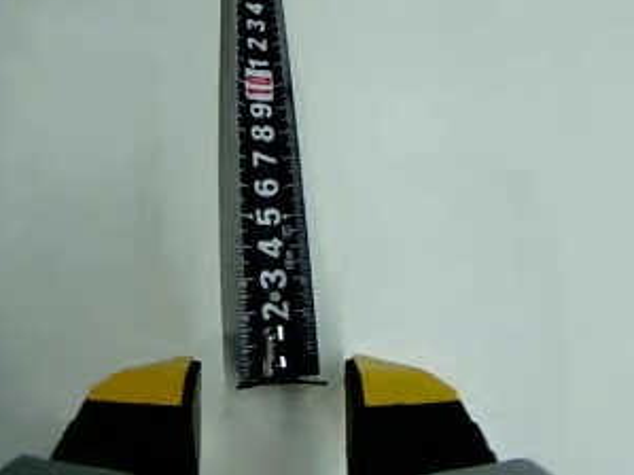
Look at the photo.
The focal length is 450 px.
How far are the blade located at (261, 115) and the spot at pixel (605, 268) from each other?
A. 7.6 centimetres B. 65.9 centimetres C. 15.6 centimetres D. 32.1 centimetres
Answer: C
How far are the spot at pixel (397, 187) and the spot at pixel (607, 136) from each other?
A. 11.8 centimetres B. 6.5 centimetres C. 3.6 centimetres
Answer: A
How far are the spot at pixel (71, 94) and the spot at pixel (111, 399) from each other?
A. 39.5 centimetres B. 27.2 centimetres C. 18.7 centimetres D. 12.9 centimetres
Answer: D
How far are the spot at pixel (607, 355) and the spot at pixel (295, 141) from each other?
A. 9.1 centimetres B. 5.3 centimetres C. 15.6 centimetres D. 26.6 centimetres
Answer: C
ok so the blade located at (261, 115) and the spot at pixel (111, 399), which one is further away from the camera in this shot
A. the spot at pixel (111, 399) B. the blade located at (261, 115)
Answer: B
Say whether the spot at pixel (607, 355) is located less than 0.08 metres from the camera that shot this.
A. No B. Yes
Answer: A
